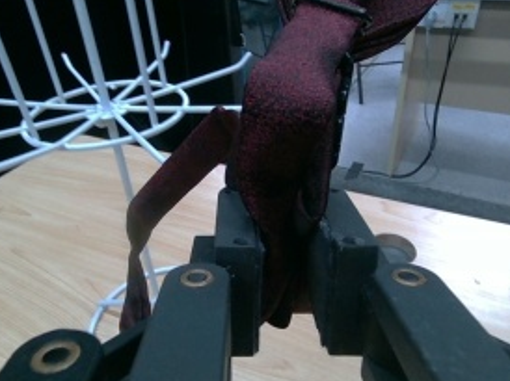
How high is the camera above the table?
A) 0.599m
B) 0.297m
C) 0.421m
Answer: B)
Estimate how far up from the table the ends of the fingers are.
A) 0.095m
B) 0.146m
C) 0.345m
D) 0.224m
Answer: D)
